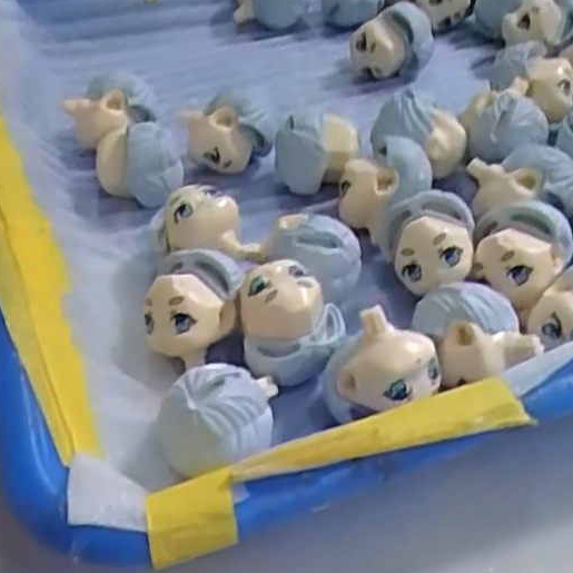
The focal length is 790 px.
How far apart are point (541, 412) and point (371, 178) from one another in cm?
8.5

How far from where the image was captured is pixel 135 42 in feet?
1.050

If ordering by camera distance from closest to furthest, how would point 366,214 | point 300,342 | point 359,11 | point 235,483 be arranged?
point 235,483 → point 300,342 → point 366,214 → point 359,11

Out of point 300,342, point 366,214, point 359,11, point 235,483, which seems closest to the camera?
point 235,483

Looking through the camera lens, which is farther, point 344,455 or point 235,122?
point 235,122

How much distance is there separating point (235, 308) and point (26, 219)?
0.060m

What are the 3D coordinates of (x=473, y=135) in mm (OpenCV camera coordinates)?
(54, -44, 234)

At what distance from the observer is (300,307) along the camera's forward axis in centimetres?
17.9

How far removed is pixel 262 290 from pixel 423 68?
0.140 meters

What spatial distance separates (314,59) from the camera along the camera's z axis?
30.2cm

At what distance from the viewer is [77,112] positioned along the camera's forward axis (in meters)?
0.249

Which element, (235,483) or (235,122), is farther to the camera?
(235,122)

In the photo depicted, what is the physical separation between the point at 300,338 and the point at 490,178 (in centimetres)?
7.9

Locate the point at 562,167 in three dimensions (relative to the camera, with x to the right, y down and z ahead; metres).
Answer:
(0.074, -0.032, 0.216)

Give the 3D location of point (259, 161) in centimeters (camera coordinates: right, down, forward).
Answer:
(-0.8, -3.9, 25.2)

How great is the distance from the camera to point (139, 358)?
0.190 meters

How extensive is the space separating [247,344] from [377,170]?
0.216 ft

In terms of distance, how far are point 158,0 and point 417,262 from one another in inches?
6.90

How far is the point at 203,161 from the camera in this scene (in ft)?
0.806

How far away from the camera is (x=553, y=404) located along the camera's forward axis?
16.0 cm

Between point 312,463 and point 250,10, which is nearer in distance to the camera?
point 312,463

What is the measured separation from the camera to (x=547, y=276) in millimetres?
195

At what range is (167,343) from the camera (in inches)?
7.20
